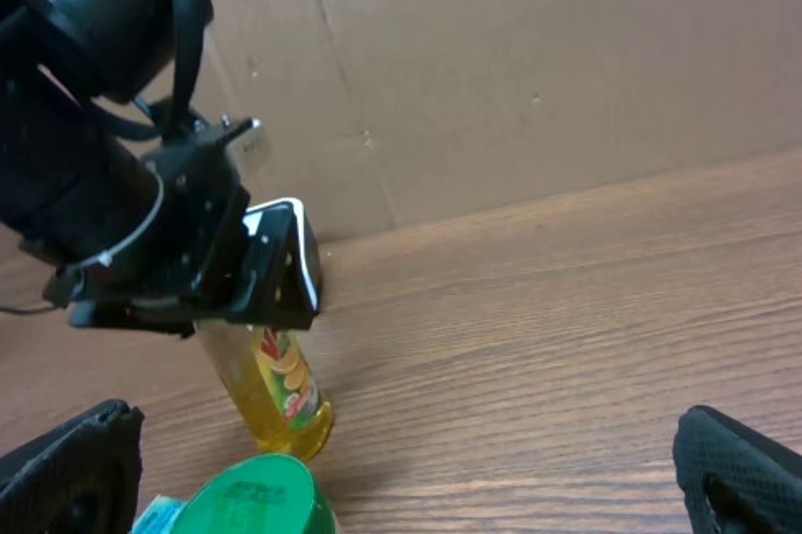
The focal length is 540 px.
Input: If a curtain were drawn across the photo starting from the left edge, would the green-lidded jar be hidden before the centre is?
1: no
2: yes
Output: 2: yes
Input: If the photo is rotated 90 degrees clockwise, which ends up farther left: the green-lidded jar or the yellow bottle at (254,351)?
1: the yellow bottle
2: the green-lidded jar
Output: 2: the green-lidded jar
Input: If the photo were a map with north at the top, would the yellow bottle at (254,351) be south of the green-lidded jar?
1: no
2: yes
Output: 1: no
